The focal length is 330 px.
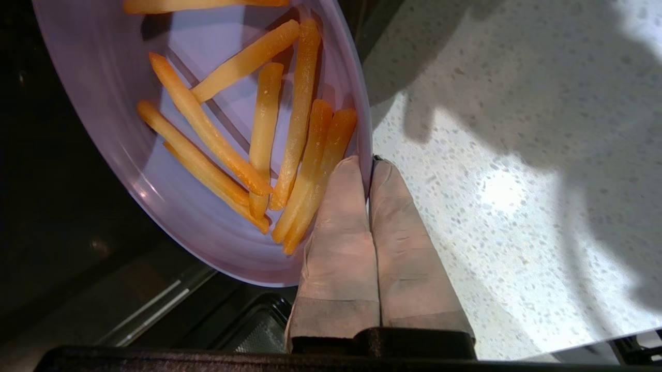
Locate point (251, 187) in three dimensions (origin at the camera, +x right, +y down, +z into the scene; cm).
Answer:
(-3.8, 0.0, 16.3)

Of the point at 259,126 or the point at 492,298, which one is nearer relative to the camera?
the point at 259,126

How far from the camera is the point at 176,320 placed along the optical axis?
249mm

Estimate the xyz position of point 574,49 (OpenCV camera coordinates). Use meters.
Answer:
(0.110, -0.062, 0.149)

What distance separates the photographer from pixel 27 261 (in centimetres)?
22.9

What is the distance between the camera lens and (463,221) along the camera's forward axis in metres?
0.216

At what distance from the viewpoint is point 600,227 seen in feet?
0.576

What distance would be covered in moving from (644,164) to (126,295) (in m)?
0.324

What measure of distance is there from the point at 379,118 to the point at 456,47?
61mm

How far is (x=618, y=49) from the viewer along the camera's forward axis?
0.142m

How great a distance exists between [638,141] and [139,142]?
0.841 feet

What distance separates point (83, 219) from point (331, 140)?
227mm

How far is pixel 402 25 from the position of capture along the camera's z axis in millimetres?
183

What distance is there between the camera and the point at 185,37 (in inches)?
6.37

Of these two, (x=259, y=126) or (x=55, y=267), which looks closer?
(x=259, y=126)

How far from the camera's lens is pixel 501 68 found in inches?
6.56

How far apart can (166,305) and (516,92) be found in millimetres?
271

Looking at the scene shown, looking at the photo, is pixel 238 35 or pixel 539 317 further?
pixel 539 317

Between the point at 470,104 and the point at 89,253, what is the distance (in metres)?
0.280

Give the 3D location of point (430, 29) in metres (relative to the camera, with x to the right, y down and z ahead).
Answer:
(0.053, -0.084, 0.177)

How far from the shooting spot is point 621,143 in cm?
15.6
